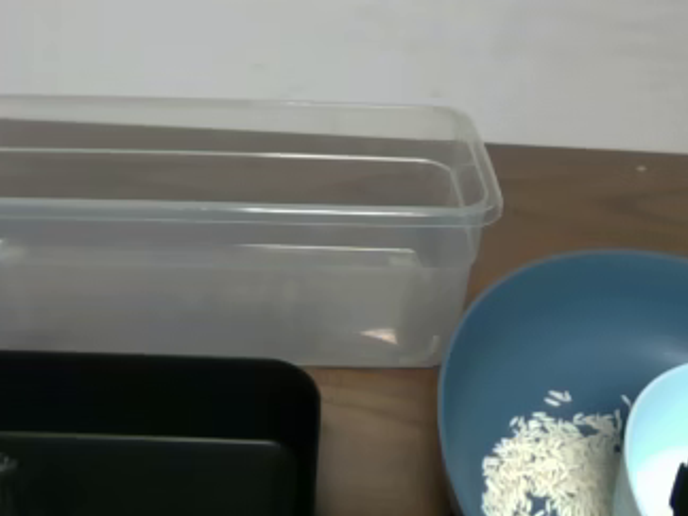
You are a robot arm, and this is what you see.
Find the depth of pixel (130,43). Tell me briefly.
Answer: Looks like 0.586 meters.
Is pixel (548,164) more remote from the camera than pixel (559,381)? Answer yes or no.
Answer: Yes.
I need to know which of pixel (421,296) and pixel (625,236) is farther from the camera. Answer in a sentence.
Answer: Pixel (625,236) is the more distant one.
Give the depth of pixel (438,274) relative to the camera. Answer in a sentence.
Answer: The camera is 0.329 meters from pixel (438,274).
